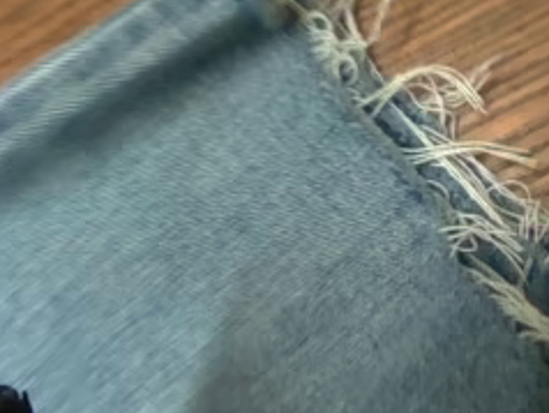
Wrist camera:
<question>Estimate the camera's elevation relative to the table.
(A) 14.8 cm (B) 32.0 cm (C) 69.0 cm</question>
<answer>(A)</answer>
